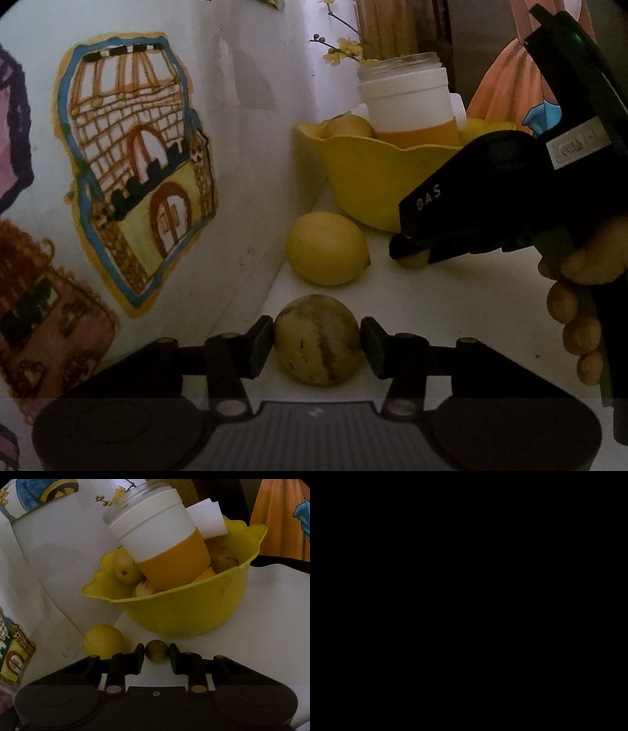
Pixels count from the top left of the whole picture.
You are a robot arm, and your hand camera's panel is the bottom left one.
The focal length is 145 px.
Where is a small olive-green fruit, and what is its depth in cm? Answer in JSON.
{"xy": [156, 650], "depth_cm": 14.3}
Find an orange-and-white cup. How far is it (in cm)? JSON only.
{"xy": [164, 550], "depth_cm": 12.0}
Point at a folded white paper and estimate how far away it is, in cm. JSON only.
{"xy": [209, 519], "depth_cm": 13.6}
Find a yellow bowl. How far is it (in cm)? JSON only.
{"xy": [184, 614], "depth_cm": 11.8}
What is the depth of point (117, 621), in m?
0.24
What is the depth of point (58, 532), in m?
0.14
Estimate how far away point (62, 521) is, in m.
0.14
